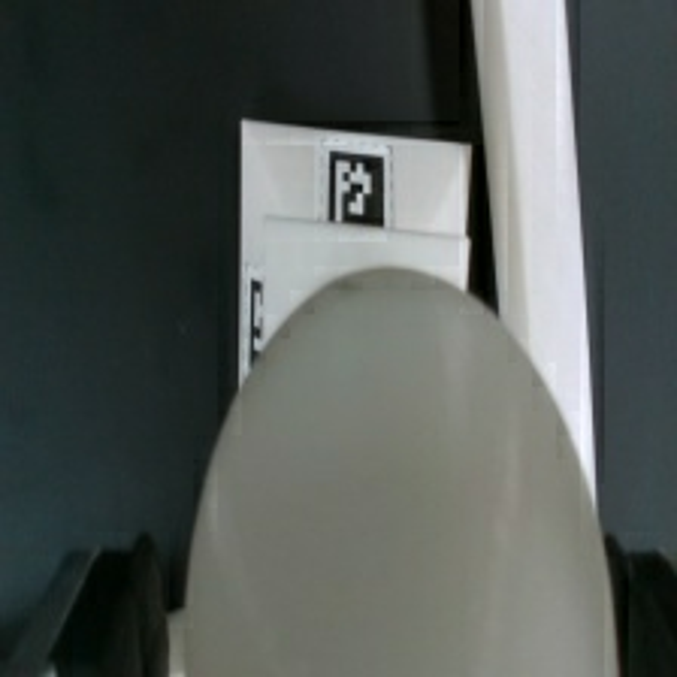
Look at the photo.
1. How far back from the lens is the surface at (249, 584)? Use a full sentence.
The surface at (249, 584) lies at roughly 6.8 cm from the camera.
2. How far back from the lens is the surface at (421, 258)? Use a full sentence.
The surface at (421, 258) lies at roughly 13.2 cm from the camera.
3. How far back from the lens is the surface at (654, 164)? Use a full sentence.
The surface at (654, 164) lies at roughly 19.1 cm from the camera.
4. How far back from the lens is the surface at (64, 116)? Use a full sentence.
The surface at (64, 116) lies at roughly 17.9 cm from the camera.
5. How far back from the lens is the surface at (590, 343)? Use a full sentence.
The surface at (590, 343) lies at roughly 19.8 cm from the camera.
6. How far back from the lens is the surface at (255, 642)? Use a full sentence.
The surface at (255, 642) lies at roughly 6.8 cm from the camera.
